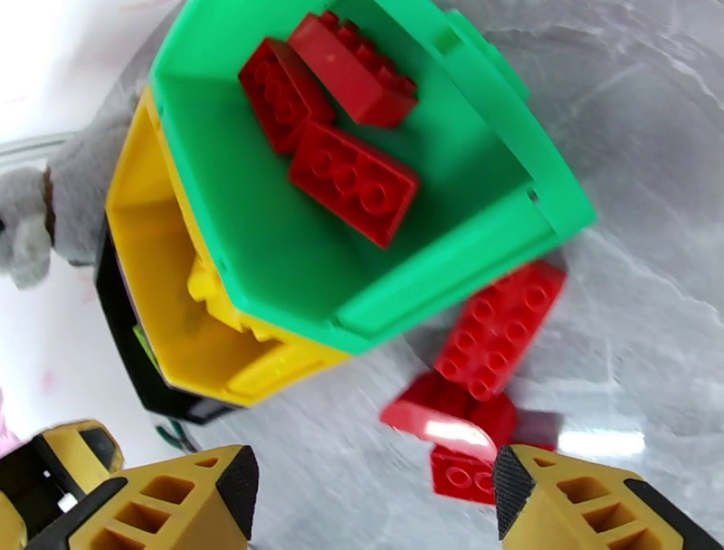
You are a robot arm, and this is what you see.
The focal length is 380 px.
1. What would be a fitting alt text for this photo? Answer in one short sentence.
A robot gripper reaches toward toy bricks beside colourful plastic bins on a grey surface.
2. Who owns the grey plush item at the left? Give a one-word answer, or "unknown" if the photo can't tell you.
Unknown
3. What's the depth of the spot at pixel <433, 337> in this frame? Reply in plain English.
Maybe 7.5 inches.
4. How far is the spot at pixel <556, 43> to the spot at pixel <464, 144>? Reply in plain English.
I'd say 2.5 inches.
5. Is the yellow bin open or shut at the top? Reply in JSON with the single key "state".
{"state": "open"}
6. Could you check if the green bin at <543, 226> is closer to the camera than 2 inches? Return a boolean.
false
